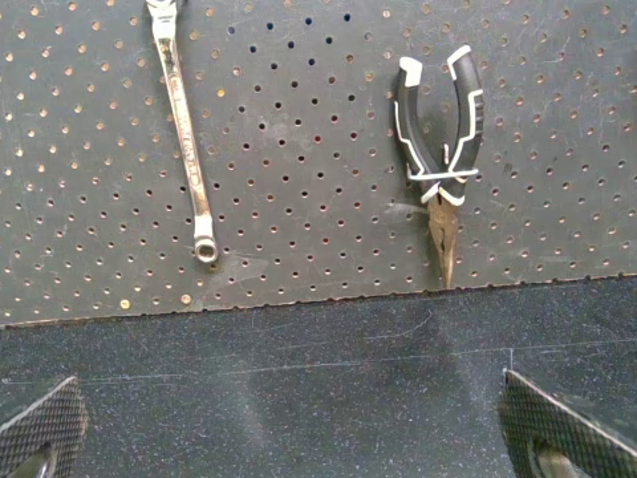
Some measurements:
[request] Which of the wrench at pixel 181,120 and the pegboard at pixel 25,199 is closer to the fingertips of the robot arm?
[reply] The wrench
